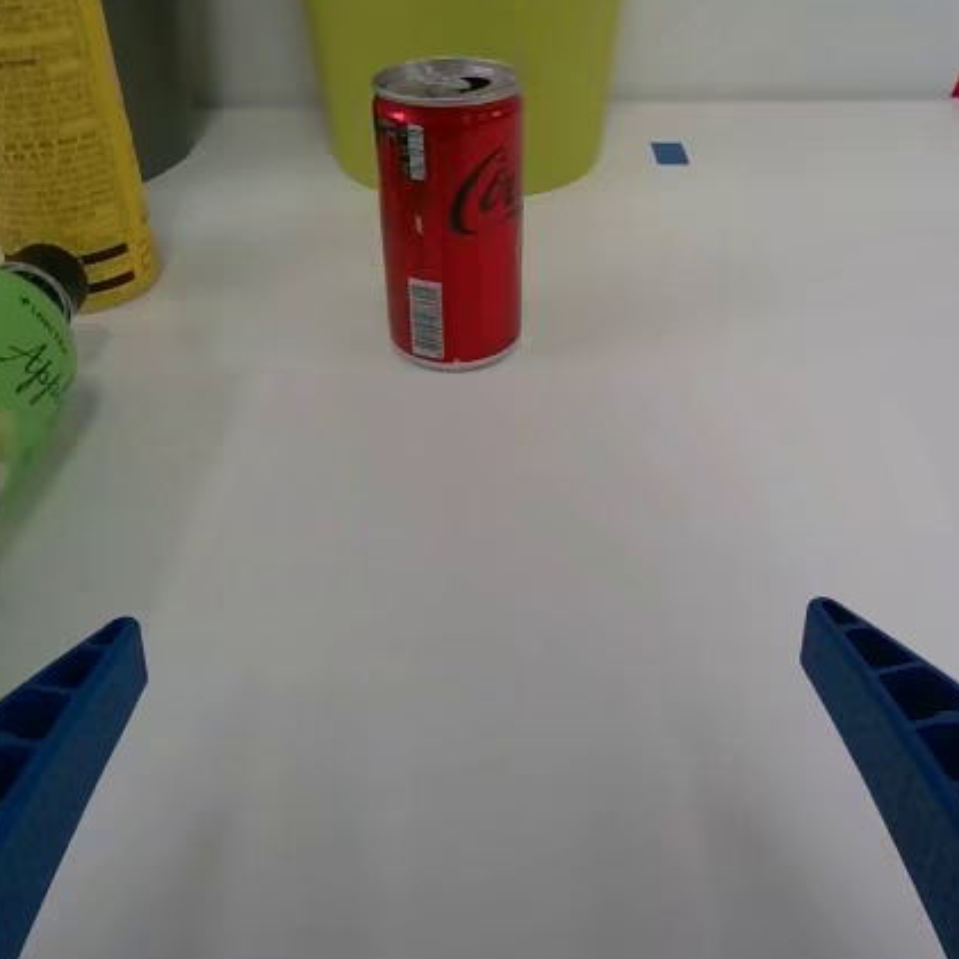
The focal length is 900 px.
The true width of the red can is 5 cm.
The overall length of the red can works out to 11 cm.
